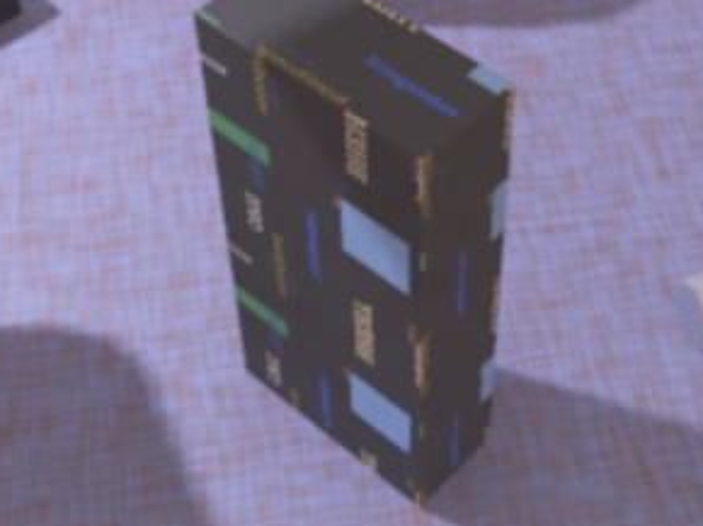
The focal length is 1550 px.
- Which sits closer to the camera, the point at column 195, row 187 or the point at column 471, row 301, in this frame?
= point at column 471, row 301
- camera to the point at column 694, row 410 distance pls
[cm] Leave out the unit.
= 57
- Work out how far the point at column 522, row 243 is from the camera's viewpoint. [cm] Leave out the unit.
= 62
